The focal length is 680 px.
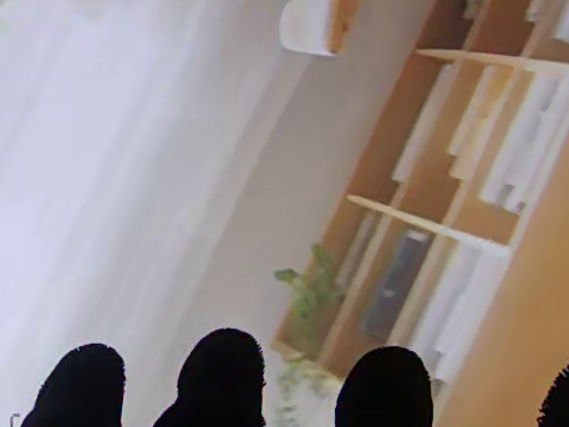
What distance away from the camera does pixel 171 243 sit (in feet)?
1.599

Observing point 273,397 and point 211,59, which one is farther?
point 211,59

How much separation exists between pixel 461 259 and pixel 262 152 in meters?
0.151

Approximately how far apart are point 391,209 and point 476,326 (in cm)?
9.2

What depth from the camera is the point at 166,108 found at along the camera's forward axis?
1.660ft

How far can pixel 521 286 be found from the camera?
1.506 feet

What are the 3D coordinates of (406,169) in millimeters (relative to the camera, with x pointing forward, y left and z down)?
(477, -79, -29)

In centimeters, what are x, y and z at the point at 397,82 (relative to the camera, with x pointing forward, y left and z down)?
(48.8, -7.5, -9.0)

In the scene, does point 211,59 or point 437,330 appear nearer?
point 437,330

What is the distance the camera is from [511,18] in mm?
486

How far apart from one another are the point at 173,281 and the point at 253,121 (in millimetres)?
130

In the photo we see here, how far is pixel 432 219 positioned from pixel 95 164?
0.807 ft

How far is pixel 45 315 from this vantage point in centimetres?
49.3

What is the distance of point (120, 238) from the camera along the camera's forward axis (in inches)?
19.42

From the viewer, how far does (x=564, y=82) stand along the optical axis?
0.478 m

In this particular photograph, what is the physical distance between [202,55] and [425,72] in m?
0.160

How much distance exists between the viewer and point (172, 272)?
1.590 ft

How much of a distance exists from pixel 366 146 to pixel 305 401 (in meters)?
0.178

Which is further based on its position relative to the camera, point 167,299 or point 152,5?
point 152,5

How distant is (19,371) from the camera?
488 mm

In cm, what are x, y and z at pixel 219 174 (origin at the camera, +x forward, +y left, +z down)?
(49.1, 4.8, -2.8)
